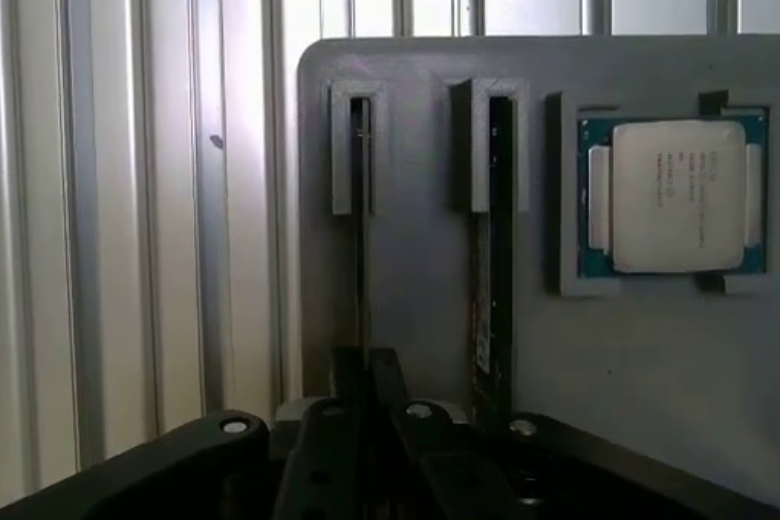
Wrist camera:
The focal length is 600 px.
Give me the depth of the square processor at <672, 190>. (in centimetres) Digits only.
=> 16.3
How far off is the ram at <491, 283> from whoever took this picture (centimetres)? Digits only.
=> 16.0
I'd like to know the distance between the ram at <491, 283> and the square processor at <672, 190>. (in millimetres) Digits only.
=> 56
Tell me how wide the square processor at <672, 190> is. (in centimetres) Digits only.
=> 5.1
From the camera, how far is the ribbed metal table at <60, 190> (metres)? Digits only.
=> 0.188
